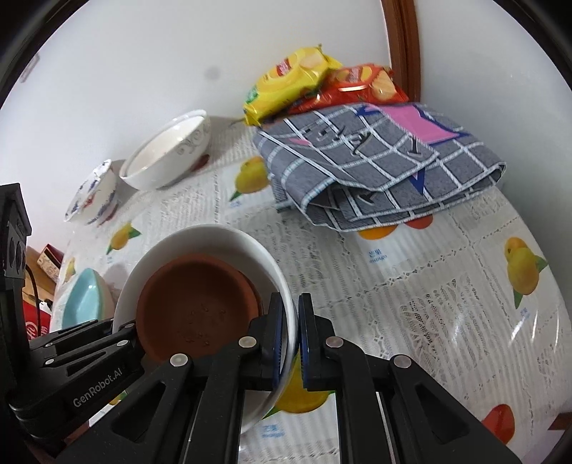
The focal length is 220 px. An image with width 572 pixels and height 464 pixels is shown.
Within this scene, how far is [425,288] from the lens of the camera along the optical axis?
154mm

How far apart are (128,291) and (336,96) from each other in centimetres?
36.1

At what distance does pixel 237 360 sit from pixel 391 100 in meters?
0.349

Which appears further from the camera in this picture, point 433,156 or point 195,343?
point 433,156

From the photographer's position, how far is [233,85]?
355mm

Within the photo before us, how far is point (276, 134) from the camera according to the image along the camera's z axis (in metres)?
0.242

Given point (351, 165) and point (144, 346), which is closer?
point (144, 346)

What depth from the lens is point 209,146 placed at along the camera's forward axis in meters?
0.371

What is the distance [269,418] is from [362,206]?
0.627 feet

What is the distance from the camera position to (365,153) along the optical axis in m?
0.214

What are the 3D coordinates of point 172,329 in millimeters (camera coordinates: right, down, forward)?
(-70, 51, 111)

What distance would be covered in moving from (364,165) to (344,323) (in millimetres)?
150

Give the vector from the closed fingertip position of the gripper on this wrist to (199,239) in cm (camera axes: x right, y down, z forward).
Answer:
(-5.9, -3.9, 0.4)

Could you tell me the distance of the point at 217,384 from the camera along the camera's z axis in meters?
0.055

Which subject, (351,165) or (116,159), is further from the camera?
(116,159)

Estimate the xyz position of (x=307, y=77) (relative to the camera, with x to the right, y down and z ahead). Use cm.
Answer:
(2.5, -24.7, 25.9)

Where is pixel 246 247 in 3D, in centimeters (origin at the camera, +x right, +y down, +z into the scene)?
(-2.5, 0.2, 12.2)

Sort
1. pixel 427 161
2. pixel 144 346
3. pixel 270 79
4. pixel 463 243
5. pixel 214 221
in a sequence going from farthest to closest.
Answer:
pixel 270 79 > pixel 214 221 > pixel 427 161 > pixel 463 243 > pixel 144 346

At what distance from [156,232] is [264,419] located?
271mm

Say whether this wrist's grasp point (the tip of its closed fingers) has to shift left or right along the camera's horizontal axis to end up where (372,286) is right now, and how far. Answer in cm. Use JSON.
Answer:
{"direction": "right", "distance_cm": 6.5}

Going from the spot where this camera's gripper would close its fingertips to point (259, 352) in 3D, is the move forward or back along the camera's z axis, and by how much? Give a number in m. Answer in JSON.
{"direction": "back", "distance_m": 0.053}

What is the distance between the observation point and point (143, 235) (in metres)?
0.277

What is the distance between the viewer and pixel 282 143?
0.213 m

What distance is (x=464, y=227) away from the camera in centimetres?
17.0

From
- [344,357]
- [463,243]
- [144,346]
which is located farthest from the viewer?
[463,243]

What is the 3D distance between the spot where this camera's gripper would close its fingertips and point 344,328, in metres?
0.056

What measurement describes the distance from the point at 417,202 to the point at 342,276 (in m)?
0.100
